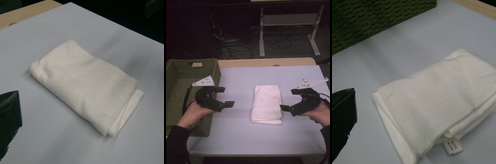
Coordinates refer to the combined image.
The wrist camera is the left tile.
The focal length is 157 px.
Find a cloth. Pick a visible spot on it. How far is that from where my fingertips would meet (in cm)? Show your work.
Where the fingertips would meet: pixel (95, 96), depth ≈ 11.4 cm
Cloth: pixel (84, 84), depth ≈ 29.5 cm
Ahead = object depth - fingertip depth = 29.5 - 11.4 = 18.1 cm
Right of the fingertips ≈ -0.5 cm
Down from the fingertips ≈ -1.1 cm
Total distance = sqrt(ahead^2 + right^2 + down^2) = sqrt(18.1^2 + (-0.5)^2 + (-1.1)^2) = 18.1 cm
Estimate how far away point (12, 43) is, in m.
0.371
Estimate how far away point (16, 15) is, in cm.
50.3
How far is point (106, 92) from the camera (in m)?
0.296
